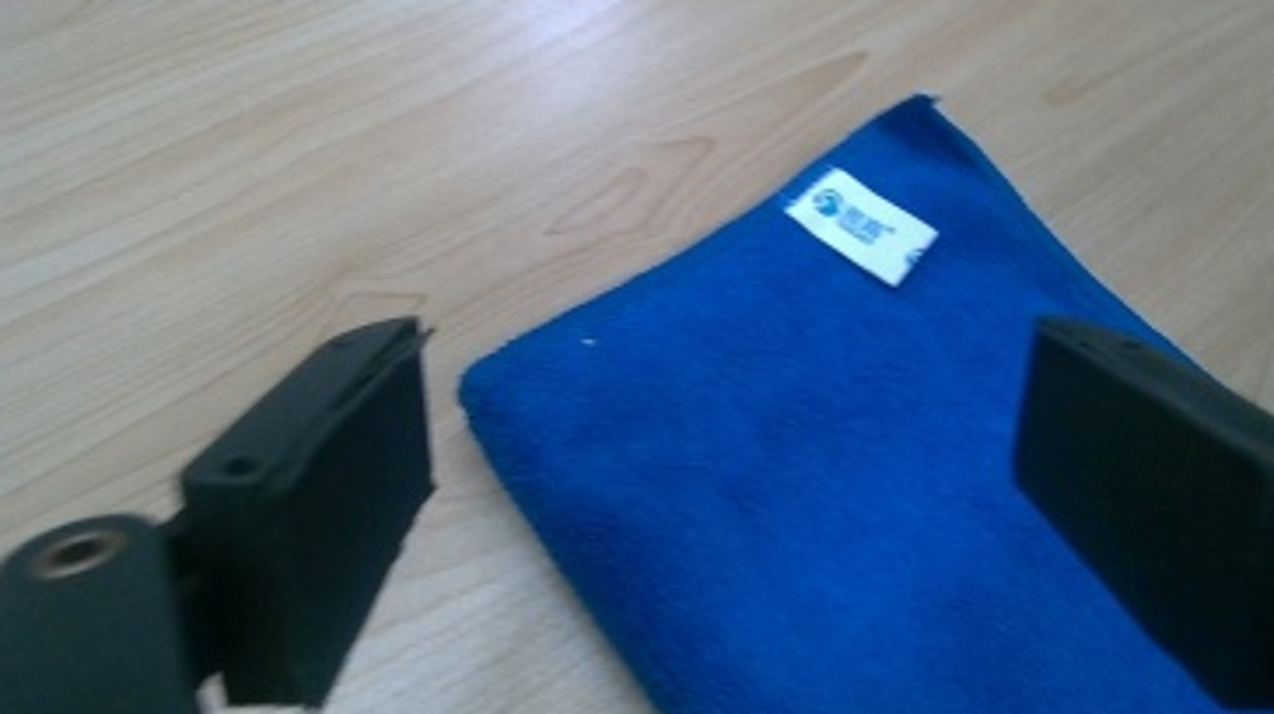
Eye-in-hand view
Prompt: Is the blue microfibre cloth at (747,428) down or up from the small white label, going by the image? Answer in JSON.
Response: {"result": "down"}

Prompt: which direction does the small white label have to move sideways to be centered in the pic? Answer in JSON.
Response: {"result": "left"}

